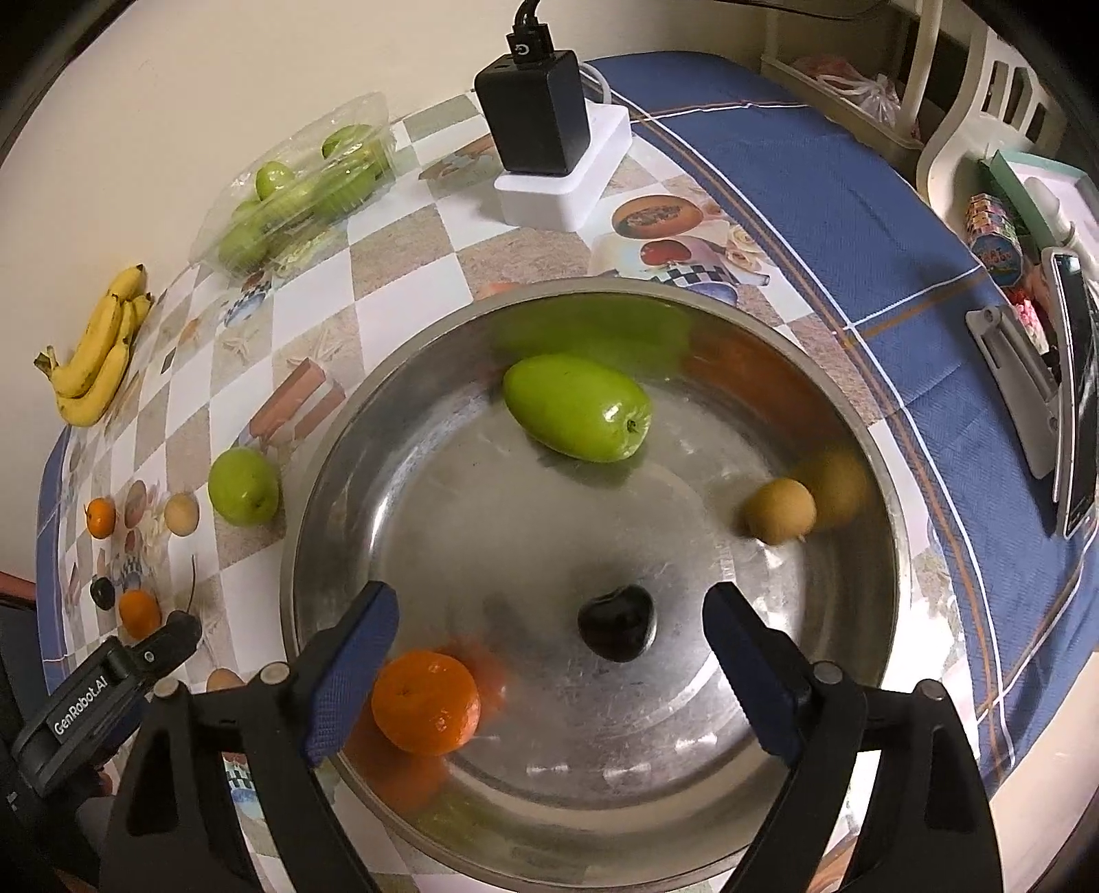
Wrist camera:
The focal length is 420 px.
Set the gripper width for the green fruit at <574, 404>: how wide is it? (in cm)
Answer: My estimate is 3.4 centimetres.
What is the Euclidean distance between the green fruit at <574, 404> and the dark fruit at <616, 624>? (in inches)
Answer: roughly 2.9 inches
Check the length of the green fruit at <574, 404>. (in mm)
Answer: About 57 millimetres.
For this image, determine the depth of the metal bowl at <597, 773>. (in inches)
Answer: 5.3 inches from the camera.
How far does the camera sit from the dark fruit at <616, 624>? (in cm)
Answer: That's 13.0 centimetres.
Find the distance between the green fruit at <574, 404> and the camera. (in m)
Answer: Estimated at 0.142 metres.
